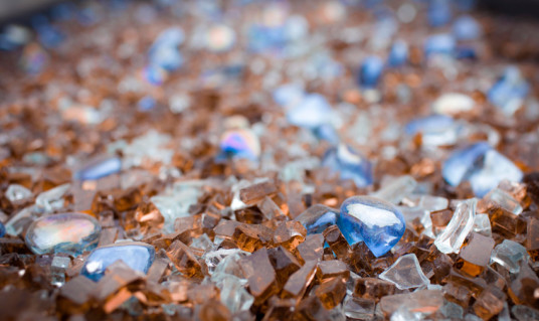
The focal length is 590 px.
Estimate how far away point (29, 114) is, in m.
0.226
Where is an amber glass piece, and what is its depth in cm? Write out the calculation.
Pixel: (259, 275)
Endpoints: (254, 252), (264, 300)
Size in pixels = √((264 - 254)² + (300 - 252)²) = 49 px
Actual size ≈ 1.2 cm
Distance from the camera = focal length × actual size / size in pixels = 590 × 1.2 / 49 = 14.4 cm
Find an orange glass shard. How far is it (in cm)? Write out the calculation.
Pixel: (184, 260)
Endpoints: (170, 245), (200, 277)
Size in pixels = √((200 - 170)² + (277 - 245)²) = 44 px
Actual size ≈ 1.1 cm
Distance from the camera = focal length × actual size / size in pixels = 590 × 1.1 / 44 = 14.8 cm
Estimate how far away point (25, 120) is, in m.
0.225
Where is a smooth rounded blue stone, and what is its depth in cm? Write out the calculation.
Pixel: (116, 254)
Endpoints: (82, 266), (154, 251)
Size in pixels = √((154 - 82)² + (266 - 251)²) = 74 px
Actual size ≈ 1.8 cm
Distance from the camera = focal length × actual size / size in pixels = 590 × 1.8 / 74 = 14.4 cm
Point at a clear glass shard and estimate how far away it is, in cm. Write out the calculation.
Pixel: (458, 227)
Endpoints: (442, 252), (475, 198)
Size in pixels = √((475 - 442)² + (252 - 198)²) = 63 px
Actual size ≈ 1.6 cm
Distance from the camera = focal length × actual size / size in pixels = 590 × 1.6 / 63 = 15.0 cm
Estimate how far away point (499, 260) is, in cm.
14.7
